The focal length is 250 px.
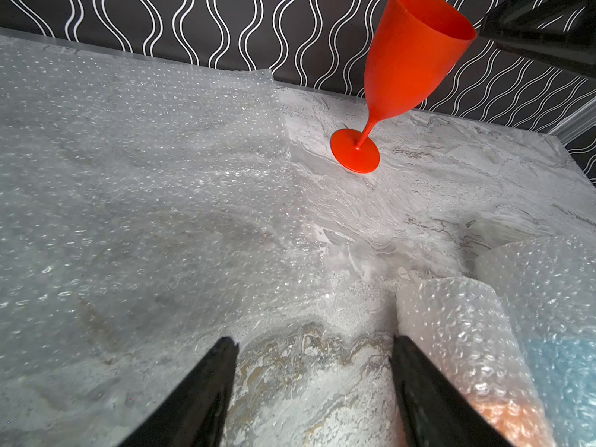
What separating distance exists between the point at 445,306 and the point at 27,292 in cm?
30.3

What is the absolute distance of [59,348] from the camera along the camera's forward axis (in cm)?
18.4

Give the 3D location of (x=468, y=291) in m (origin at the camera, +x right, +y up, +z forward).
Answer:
(0.133, -0.050, 0.186)

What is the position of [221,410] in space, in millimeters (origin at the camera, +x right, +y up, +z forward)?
(-25, -59, 89)

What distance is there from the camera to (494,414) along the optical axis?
15.0 centimetres

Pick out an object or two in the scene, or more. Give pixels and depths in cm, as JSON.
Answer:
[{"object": "flat bubble-wrap sheet", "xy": [119, 174], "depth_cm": 24.6}]

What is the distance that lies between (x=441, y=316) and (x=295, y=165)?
20.9cm

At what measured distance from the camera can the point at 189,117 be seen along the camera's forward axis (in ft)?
0.973

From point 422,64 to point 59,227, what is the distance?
32.0 cm

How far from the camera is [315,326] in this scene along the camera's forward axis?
0.228m

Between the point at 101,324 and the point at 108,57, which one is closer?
the point at 101,324

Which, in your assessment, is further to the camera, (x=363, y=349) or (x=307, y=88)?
(x=307, y=88)

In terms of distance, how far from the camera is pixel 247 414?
190 mm

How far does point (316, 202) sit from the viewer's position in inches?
11.28

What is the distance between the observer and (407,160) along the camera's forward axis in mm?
362

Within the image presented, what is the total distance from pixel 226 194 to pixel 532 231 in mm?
452

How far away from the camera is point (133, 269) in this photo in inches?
8.44

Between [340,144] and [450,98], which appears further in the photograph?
[450,98]
